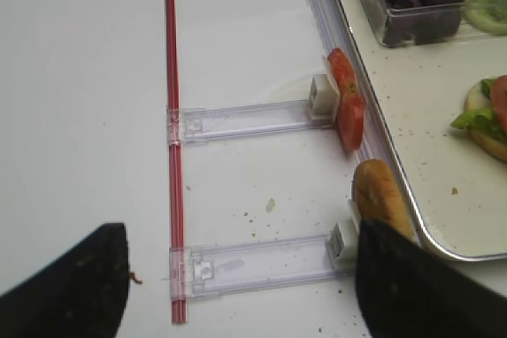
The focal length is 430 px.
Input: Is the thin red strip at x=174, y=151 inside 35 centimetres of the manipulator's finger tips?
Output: Yep.
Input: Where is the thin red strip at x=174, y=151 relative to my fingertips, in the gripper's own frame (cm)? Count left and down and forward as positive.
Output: 5.4, 6.3, 23.9
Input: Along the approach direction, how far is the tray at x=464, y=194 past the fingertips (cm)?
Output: 20.1
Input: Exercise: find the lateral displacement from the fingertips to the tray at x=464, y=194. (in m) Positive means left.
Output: -0.176
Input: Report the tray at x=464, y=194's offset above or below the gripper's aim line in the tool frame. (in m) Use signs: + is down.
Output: 0.085
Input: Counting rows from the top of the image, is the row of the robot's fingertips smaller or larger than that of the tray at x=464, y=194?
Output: Larger.
